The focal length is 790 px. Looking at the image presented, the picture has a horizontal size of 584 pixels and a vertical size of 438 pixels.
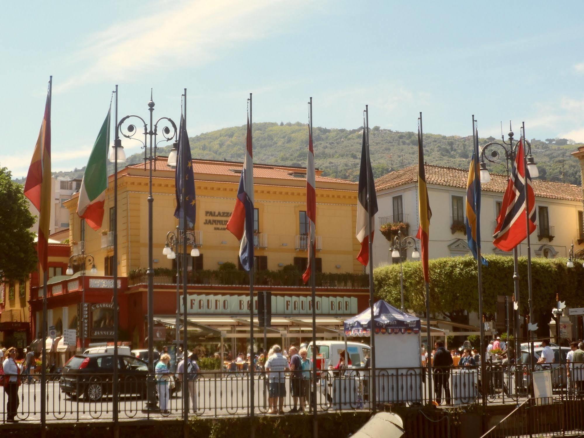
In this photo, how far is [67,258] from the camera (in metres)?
53.3

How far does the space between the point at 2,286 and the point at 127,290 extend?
23.4 meters

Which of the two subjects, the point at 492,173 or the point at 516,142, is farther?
the point at 492,173

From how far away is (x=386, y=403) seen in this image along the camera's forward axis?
18922mm

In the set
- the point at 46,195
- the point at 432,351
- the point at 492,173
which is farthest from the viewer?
the point at 492,173

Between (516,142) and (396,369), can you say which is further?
(516,142)

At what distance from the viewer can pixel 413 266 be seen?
4516cm

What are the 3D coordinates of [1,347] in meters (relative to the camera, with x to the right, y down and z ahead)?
(-15.25, 6.72, 41.47)

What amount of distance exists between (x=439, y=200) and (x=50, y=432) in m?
39.3

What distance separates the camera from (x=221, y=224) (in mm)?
46062

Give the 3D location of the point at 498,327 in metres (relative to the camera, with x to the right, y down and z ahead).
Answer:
(5.98, 3.13, 22.94)

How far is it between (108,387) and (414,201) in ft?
117

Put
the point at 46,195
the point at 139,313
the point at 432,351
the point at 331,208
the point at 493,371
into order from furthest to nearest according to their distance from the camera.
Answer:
the point at 331,208 → the point at 139,313 → the point at 432,351 → the point at 493,371 → the point at 46,195

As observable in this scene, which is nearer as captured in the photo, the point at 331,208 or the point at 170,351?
the point at 170,351

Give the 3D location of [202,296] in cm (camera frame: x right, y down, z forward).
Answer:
(-479, 414, 4228)

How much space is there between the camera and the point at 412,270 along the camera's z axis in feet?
148

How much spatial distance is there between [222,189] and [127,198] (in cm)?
550

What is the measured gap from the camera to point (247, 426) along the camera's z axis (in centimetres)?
1734

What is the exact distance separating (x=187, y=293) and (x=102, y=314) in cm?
452

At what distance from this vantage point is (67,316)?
43.6m

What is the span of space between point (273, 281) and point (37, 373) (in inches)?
547

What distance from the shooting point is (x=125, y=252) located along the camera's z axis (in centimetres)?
4378

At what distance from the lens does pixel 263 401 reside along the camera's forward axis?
59.8 ft
